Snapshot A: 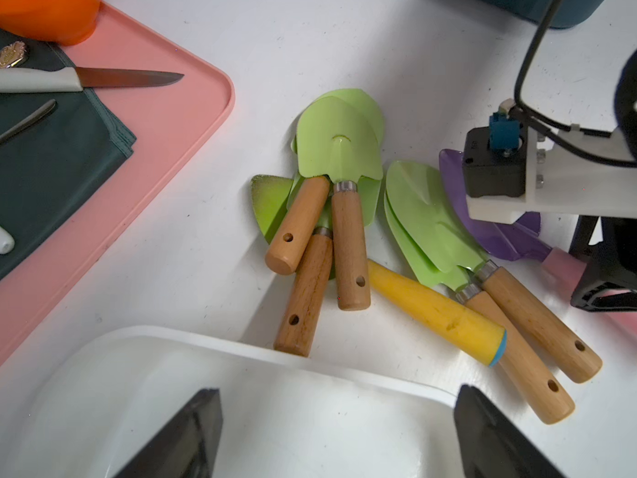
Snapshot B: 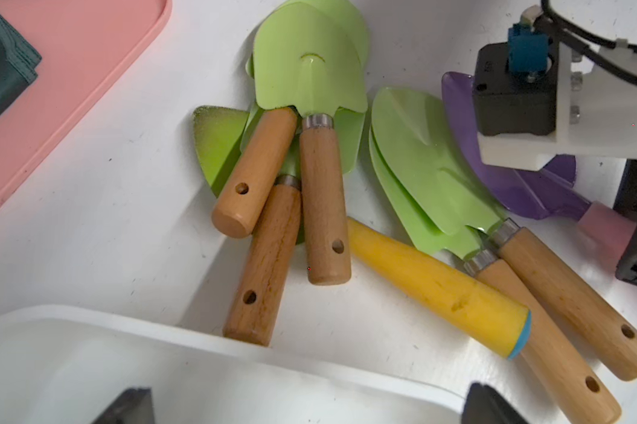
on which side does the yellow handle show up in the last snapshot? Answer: right
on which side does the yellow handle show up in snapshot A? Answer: right
